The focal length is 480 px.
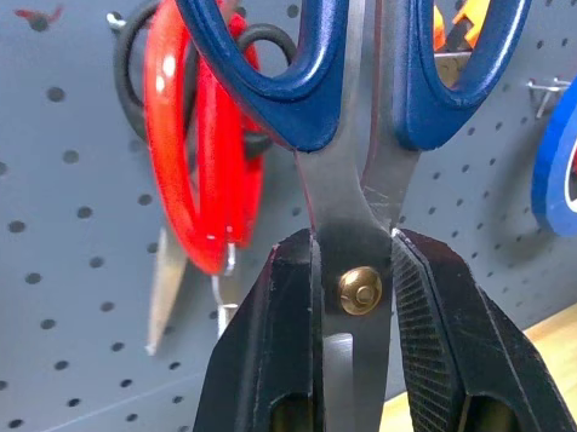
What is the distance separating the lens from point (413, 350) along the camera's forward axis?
0.082 meters

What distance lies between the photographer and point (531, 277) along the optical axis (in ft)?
1.275

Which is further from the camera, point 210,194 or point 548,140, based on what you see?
point 548,140

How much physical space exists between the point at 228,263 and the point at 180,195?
0.131 ft

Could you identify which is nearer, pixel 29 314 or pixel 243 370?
pixel 243 370

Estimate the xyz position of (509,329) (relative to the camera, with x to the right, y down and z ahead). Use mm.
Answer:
(33, 17, 69)

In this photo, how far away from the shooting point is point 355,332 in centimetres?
10.4

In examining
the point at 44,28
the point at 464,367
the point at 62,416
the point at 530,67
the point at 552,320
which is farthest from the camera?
the point at 552,320

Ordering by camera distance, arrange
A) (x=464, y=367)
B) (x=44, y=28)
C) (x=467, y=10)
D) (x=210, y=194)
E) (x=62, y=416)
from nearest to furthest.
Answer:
(x=464, y=367) → (x=210, y=194) → (x=44, y=28) → (x=467, y=10) → (x=62, y=416)

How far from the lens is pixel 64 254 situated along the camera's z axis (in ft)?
0.660

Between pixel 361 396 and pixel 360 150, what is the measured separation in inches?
2.28

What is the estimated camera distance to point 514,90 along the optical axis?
0.286 metres

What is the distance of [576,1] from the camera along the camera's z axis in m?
0.278

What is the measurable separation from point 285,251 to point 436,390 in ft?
0.118

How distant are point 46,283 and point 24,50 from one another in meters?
0.095

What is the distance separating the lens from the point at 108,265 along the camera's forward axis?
21.2 centimetres

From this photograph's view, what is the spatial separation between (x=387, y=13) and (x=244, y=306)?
58 millimetres

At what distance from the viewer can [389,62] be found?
8.7 cm

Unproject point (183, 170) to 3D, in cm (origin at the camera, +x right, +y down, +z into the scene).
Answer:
(-2.7, -1.2, 12.3)

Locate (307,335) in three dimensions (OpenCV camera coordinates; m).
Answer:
(0.003, 0.017, 0.068)

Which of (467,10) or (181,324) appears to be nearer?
(467,10)

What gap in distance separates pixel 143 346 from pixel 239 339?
18.7 cm

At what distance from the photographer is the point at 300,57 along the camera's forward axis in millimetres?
82
